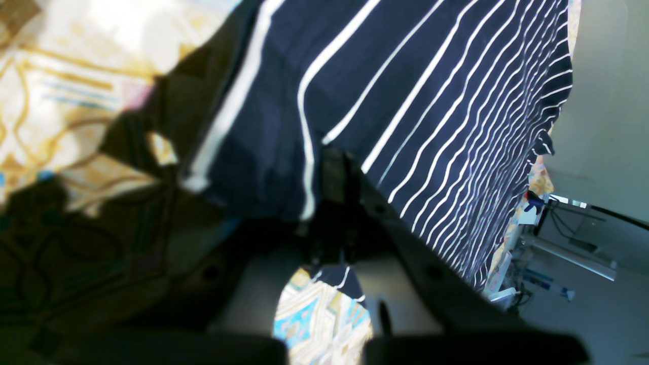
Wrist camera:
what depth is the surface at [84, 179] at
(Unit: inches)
About 2.6in.
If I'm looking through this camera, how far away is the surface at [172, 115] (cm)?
About 7.6cm.
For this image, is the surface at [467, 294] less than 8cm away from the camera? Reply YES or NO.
YES.
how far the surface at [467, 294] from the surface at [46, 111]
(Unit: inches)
About 3.9in.
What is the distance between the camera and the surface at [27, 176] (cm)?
About 6.0cm.
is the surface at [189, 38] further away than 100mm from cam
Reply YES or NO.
NO.
